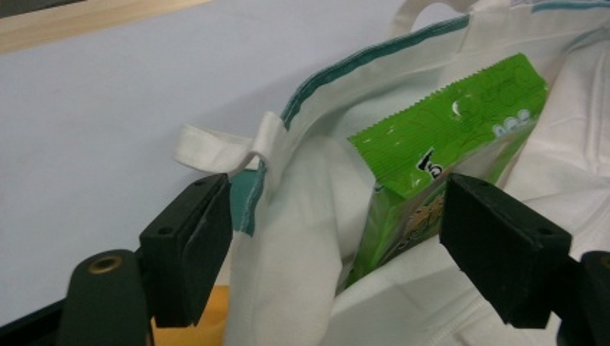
<question>Measured from the camera, is the surface at [253, 81] farther than the surface at [377, 134]?</question>
<answer>Yes.</answer>
<question>If I'm looking through this camera, how far away is the surface at [154, 36] (cm)? Round it.</question>
<answer>Approximately 30 centimeters.</answer>
<question>In terms of distance to the camera, which is greater: the surface at [256, 153] or the surface at [325, 90]?</question>
<answer>The surface at [325, 90].</answer>
<question>How far off is the surface at [530, 160] from whoever took this picture (cm)? Round it.</question>
<answer>Approximately 25 centimeters.</answer>
